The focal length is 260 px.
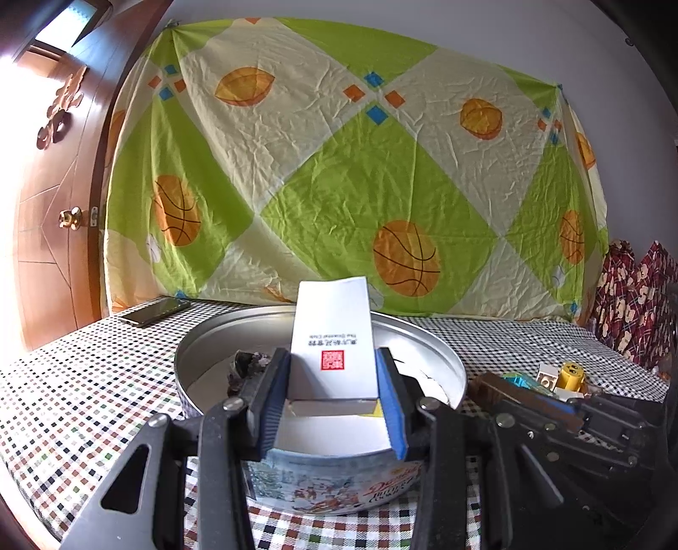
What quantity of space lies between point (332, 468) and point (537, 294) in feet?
2.324

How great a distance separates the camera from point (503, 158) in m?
0.470

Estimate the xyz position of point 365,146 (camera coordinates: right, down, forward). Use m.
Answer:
(0.069, -0.292, 0.468)

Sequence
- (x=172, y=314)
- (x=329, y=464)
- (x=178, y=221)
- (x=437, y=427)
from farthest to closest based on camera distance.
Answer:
(x=178, y=221)
(x=172, y=314)
(x=329, y=464)
(x=437, y=427)

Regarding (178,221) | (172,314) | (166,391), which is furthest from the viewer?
(178,221)

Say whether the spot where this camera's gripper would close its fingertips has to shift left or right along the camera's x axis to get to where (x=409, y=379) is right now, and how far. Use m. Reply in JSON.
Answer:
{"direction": "right", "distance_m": 0.031}

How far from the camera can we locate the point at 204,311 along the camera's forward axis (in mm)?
488

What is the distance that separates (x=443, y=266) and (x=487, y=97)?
1.565 ft

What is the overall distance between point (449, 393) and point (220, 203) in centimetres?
53.2

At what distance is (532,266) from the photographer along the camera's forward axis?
523mm

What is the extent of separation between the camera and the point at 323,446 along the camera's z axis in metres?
0.179

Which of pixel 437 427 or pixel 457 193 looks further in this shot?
pixel 457 193

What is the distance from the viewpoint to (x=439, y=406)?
0.075m

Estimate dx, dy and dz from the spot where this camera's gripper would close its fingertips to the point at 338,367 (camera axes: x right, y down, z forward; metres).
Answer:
(0.004, 0.001, -0.016)

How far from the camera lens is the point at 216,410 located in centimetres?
7.4

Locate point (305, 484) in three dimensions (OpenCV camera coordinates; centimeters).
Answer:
(-1.4, 10.3, 10.8)

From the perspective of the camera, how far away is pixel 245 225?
51.7 cm

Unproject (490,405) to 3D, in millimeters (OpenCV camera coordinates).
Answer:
(109, 80, 140)

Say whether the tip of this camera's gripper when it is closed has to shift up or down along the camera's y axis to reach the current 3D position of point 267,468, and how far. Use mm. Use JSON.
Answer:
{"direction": "down", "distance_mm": 58}

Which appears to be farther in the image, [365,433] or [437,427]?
[365,433]

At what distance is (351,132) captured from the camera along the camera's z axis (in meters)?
0.460

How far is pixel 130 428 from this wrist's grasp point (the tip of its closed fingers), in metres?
0.198

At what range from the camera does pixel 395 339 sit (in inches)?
12.81

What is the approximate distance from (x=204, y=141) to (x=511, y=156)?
2.421 ft

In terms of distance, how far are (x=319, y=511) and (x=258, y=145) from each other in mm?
574

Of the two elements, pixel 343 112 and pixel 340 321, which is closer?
pixel 340 321

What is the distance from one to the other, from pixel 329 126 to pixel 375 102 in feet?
0.394
